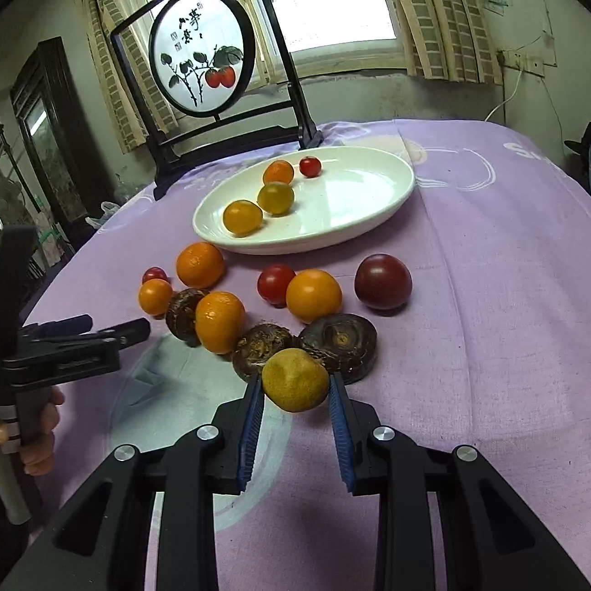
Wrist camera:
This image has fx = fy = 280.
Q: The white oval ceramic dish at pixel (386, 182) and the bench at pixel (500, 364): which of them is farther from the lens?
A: The white oval ceramic dish.
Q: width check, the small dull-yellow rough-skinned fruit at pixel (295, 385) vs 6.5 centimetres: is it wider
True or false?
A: False.
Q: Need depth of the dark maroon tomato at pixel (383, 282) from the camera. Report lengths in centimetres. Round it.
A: Approximately 17 centimetres.
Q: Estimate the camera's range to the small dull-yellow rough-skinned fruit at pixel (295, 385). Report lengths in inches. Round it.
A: Approximately 4 inches.
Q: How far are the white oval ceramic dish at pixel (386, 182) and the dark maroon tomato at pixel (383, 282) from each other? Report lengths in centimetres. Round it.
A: Approximately 19 centimetres.
